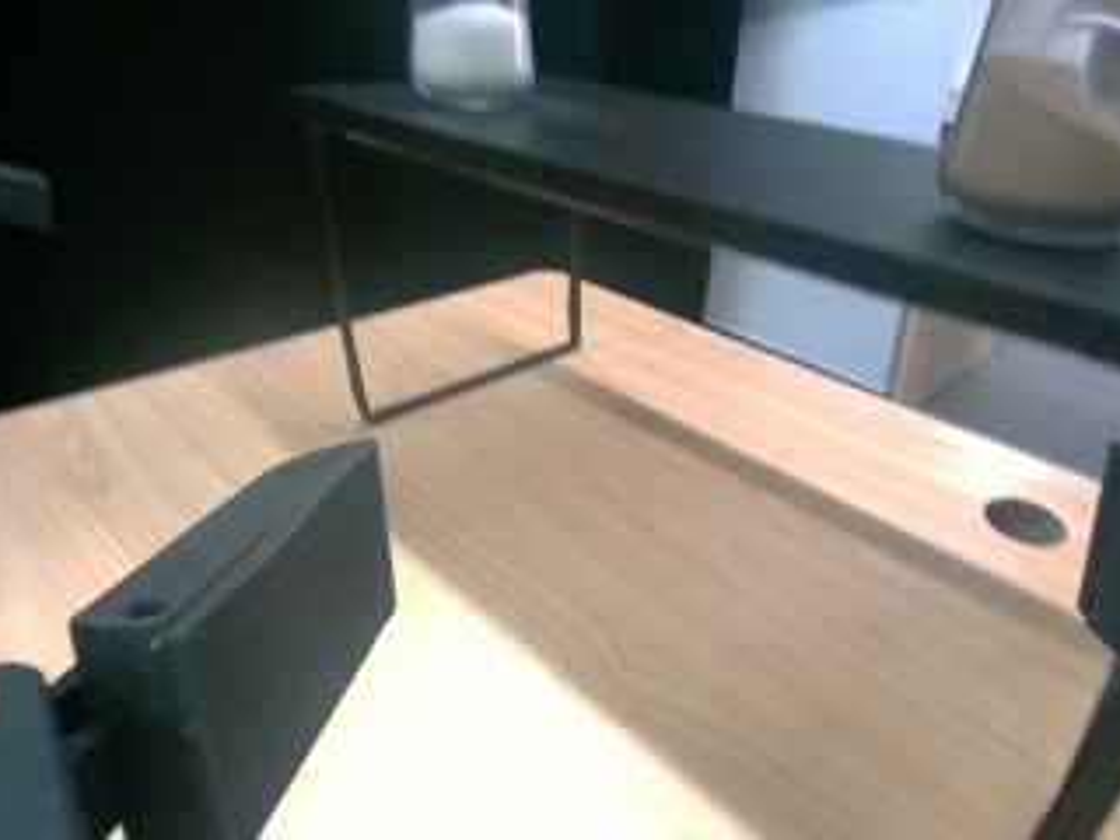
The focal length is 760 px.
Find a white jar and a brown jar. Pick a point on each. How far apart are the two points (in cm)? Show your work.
White jar: pixel (470, 54), depth ~ 46.4 cm
Brown jar: pixel (1069, 117), depth ~ 24.0 cm
Difference in the image plane ~ 27.9 cm
Depth difference = 46.4 - 24.0 = 22.4 cm
Distance = sqrt(difference in the image plane**2 + depth difference**2) = sqrt(27.9**2 + 22.4**2) = 35.8 cm
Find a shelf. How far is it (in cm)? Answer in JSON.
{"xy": [768, 180], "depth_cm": 32.4}
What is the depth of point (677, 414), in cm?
65.1
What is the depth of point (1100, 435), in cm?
200.1
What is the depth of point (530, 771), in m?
0.34
